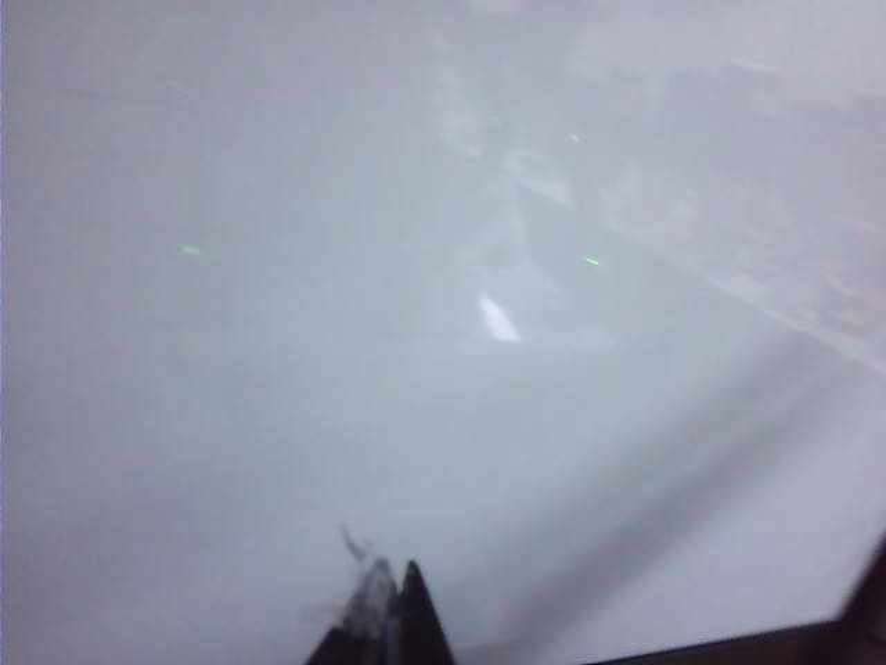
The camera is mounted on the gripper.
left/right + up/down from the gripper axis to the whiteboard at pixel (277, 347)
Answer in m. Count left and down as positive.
+0.096, +0.104
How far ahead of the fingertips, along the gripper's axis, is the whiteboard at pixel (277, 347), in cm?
25.0
